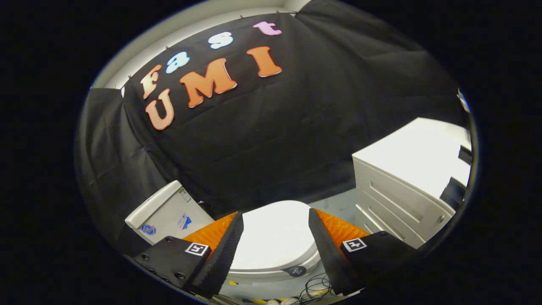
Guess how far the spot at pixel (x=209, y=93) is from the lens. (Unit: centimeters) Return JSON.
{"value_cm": 81.7}
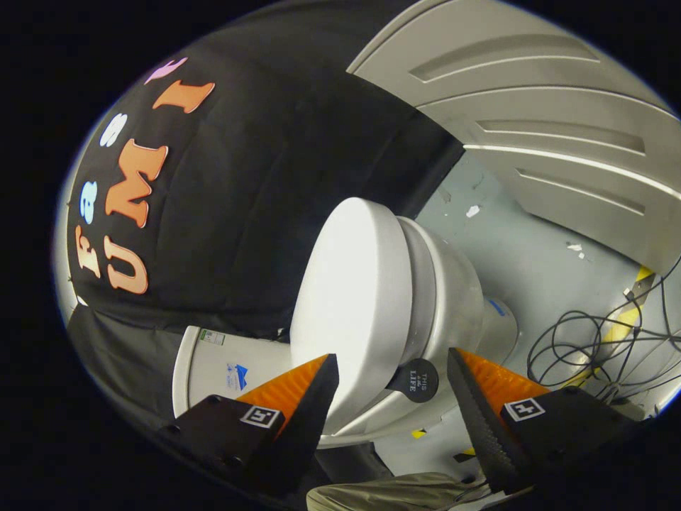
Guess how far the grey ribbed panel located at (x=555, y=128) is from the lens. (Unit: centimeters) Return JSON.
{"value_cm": 13.3}
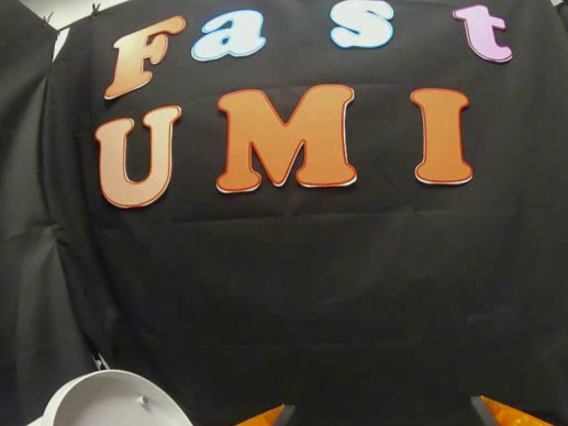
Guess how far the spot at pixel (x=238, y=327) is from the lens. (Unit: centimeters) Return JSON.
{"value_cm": 103.0}
